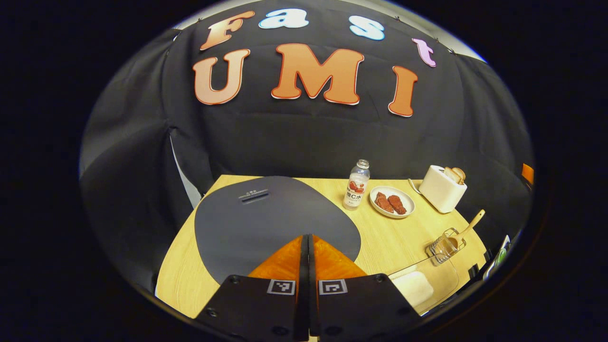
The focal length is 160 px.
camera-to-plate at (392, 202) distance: 49.8 centimetres
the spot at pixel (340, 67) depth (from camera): 43.4 centimetres
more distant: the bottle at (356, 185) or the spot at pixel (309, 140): the spot at pixel (309, 140)
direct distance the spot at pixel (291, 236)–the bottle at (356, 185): 31.7 centimetres
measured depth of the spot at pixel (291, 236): 17.0 centimetres
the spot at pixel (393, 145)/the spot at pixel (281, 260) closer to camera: the spot at pixel (281, 260)
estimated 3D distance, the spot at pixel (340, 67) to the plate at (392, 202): 61.8 centimetres
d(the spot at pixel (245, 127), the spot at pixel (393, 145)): 68.8 centimetres
